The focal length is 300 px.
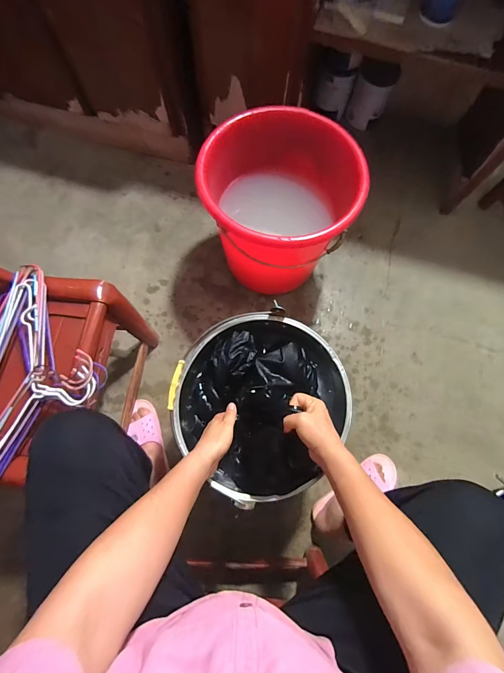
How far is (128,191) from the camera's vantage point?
3.303 feet

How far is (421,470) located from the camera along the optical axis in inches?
31.15

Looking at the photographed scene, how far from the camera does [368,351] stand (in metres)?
0.879

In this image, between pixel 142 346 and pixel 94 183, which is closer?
pixel 142 346

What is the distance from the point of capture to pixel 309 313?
910 mm

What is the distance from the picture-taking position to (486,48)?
2.126 ft

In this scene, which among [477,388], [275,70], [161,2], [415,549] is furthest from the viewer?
[477,388]

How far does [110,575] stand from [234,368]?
354 millimetres

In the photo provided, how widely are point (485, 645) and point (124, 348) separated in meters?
0.891

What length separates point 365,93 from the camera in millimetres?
1011

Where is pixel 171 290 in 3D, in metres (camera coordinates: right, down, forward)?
(-0.249, -0.143, 0.932)

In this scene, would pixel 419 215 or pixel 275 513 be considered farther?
pixel 419 215

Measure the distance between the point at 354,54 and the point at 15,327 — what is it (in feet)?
3.859

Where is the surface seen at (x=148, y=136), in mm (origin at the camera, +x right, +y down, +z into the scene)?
(-333, -642, 972)

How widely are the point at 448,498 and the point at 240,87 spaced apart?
3.281ft

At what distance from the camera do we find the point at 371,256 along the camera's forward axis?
3.151 ft

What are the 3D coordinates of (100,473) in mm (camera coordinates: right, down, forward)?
(-183, 165, 365)

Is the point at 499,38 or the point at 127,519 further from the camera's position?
the point at 499,38

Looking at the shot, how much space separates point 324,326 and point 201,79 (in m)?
0.761

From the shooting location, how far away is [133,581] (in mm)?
307

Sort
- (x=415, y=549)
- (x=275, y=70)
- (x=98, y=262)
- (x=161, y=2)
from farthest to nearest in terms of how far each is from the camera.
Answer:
(x=98, y=262) > (x=275, y=70) > (x=161, y=2) > (x=415, y=549)

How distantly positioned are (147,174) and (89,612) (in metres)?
1.098

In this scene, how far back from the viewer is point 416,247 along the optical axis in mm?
958
